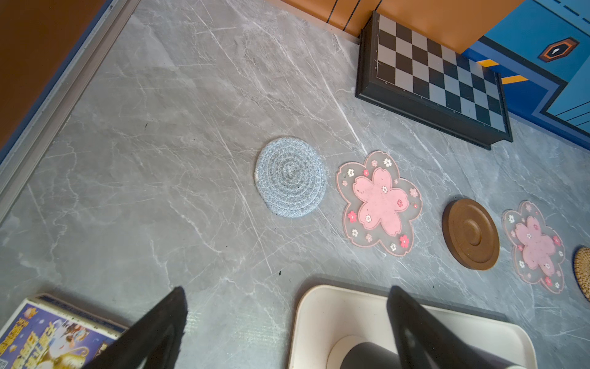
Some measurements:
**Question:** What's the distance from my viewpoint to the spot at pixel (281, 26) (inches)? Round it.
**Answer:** 14

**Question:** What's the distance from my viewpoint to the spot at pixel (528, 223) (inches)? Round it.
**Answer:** 16

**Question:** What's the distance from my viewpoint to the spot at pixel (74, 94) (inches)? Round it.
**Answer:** 10

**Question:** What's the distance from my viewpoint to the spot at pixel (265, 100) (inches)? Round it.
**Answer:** 12

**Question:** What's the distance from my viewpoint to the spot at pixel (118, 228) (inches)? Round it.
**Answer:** 9

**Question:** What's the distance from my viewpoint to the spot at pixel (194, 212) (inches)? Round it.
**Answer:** 10

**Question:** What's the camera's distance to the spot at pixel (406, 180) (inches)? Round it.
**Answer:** 14

